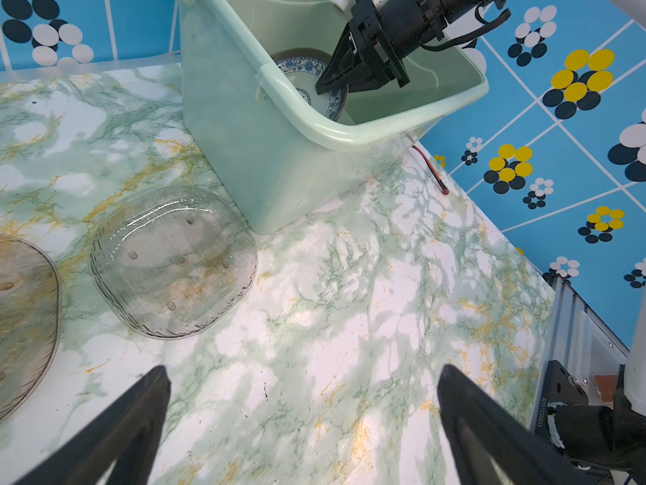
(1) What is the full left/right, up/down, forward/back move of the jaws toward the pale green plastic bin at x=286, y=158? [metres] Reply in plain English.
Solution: Roughly 0.009 m to the left, 0.031 m up and 0.164 m forward.
